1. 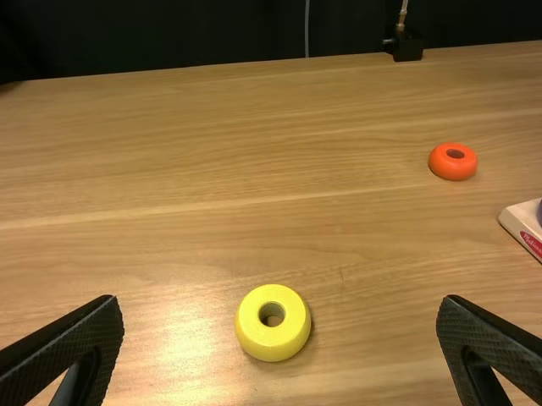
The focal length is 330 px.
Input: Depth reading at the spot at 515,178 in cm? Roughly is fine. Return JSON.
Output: {"result_cm": 32}
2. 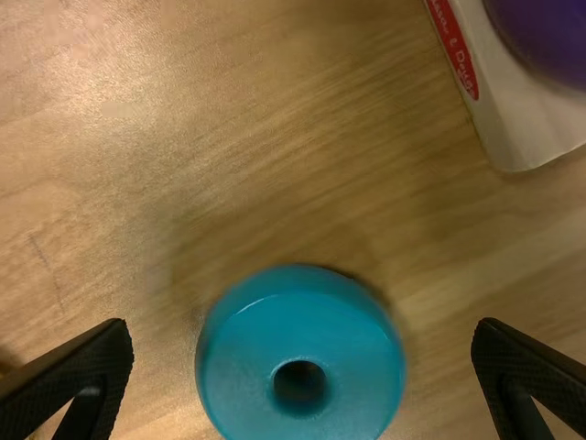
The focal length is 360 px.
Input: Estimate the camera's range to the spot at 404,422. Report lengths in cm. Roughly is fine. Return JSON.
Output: {"result_cm": 13}
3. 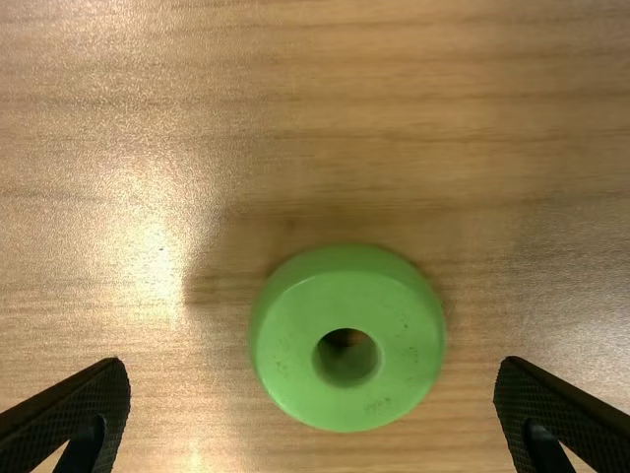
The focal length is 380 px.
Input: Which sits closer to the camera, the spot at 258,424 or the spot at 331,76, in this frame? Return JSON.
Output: {"result": "spot at 331,76"}
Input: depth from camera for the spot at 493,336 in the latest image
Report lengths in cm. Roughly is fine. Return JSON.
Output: {"result_cm": 12}
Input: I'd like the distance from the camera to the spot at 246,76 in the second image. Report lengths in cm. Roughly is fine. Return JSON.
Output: {"result_cm": 10}
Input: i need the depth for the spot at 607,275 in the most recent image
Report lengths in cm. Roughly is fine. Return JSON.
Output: {"result_cm": 11}
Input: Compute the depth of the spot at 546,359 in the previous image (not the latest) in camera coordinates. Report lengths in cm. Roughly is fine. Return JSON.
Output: {"result_cm": 7}
